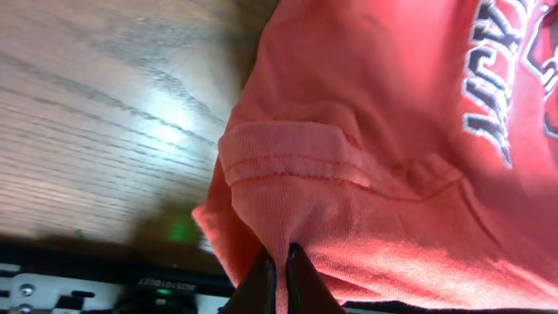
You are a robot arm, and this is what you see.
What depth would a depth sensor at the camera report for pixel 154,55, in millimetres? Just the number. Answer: 181
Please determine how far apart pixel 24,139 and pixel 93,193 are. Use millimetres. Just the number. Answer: 55
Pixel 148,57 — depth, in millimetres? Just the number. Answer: 180
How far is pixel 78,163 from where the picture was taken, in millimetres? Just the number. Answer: 200
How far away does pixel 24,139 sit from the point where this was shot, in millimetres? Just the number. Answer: 187
